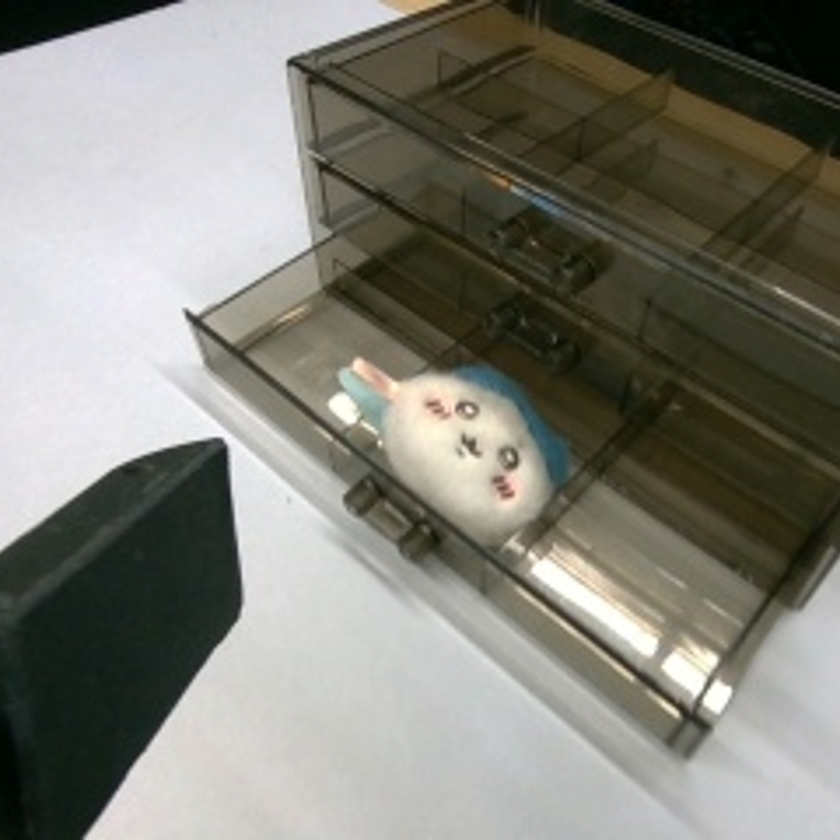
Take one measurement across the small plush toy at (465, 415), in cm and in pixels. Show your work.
Actual span ≈ 4.9 cm
Opposite edges: (402, 479), (503, 378)
Apparent span = sqrt((503 - 402)^2 + (479 - 378)^2) = 143 px
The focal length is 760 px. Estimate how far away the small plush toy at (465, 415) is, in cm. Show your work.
Distance = focal length * actual span / apparent span = 760 * 4.9 / 143 = 26.0 cm
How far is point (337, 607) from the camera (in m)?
0.243
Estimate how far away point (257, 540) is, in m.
0.256
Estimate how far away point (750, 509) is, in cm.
25.0
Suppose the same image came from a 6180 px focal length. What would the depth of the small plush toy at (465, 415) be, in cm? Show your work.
Distance = focal length * actual span / apparent span = 6180 * 4.9 / 143 = 211.8 cm
